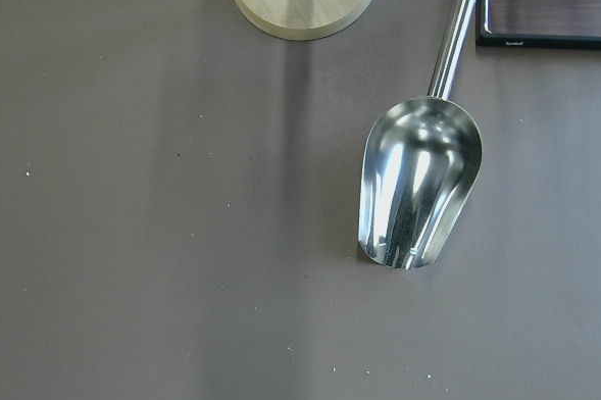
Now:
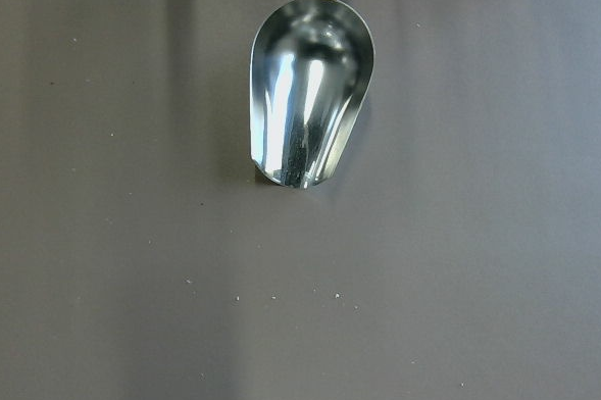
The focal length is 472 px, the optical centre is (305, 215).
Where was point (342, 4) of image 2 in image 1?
[453, 104]
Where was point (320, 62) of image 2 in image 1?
[428, 153]
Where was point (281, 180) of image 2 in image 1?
[383, 261]
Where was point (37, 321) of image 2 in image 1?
[148, 372]
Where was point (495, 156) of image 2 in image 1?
[593, 253]
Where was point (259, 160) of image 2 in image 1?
[365, 241]
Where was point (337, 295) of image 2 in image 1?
[429, 376]
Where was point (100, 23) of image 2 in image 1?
[225, 102]
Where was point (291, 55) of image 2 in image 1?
[401, 145]
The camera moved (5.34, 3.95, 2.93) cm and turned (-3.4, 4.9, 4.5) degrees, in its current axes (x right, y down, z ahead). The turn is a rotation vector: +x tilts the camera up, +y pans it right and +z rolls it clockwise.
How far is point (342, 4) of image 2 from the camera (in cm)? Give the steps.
Match in image 1: (453, 104)
Lens distortion: small
With the camera's turn undone = (453, 104) rotated by (3.4, -4.9, -4.5) degrees = (402, 67)
Parallax in y = 67 - 4 = 63 px
Pixels from centre = 67 - 215 = -148 px
Depth = (focal length · move down - pixels from centre · move ahead) / parallax = (472 · 3.95 - (-148) · 2.93) / 63 = (1864.4 - (-433.64)) / 63 = 2298.04 / 63 = 36.5 cm
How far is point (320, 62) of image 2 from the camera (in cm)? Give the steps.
Match in image 1: (428, 153)
Lens distortion: small
With the camera's turn undone = (428, 153) rotated by (3.4, -4.9, -4.5) degrees = (381, 118)
Parallax in x = 381 - 320 = 61 px
Pixels from centre = 381 - 305 = 76 px
Depth = (focal length · move right - pixels from centre · move ahead) / parallax = (472 · 5.34 - 76 · 2.93) / 61 = (2520.48 - 222.68) / 61 = 2297.8 / 61 = 37.7 cm
